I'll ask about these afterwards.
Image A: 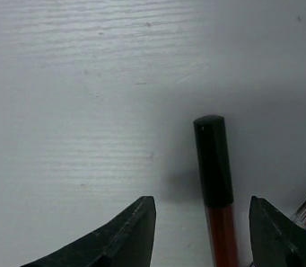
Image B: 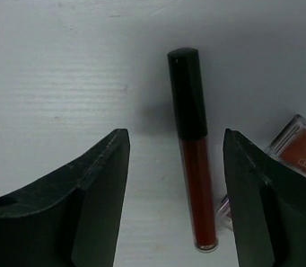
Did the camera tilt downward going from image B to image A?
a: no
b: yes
a
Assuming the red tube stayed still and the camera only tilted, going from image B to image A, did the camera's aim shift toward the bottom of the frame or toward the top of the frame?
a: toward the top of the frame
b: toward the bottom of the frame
a
